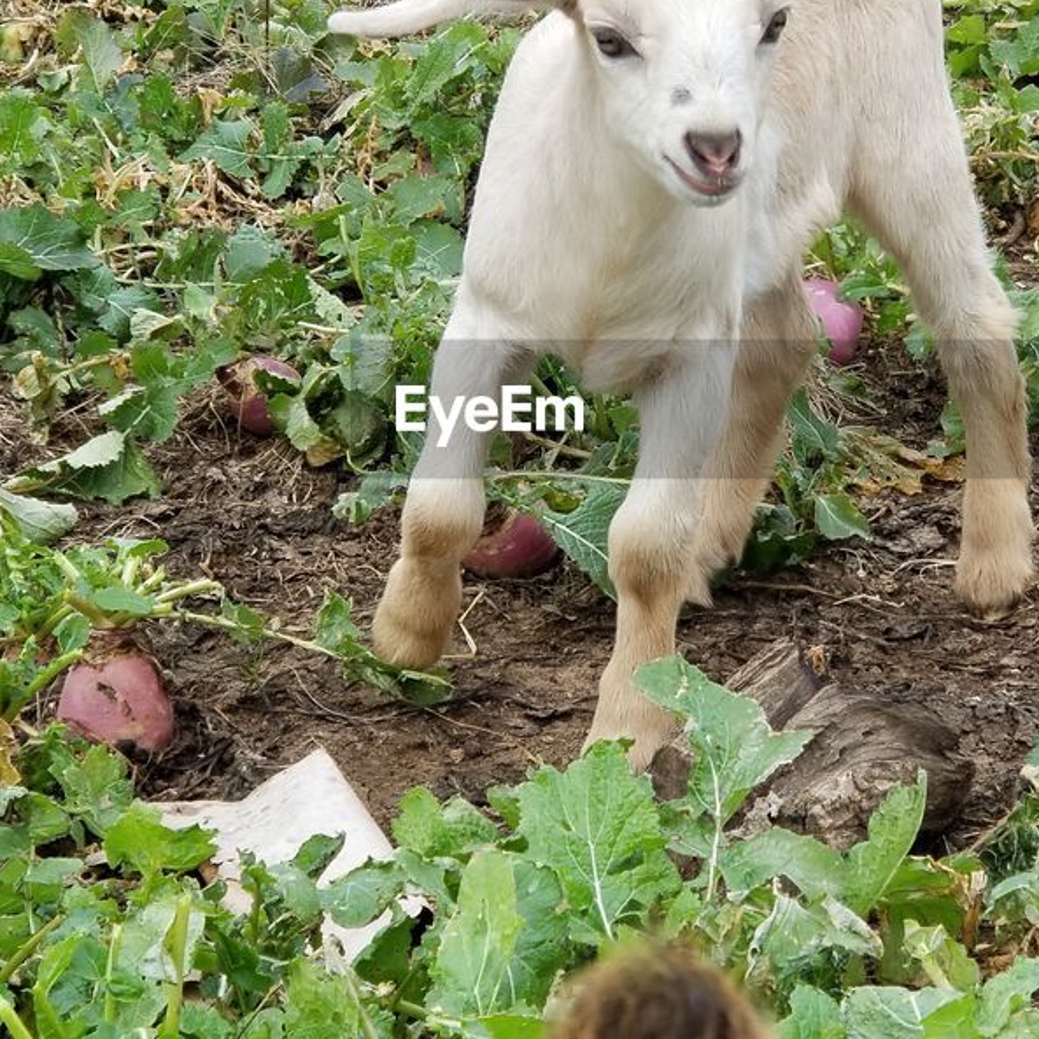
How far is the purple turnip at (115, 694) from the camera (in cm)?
398.8
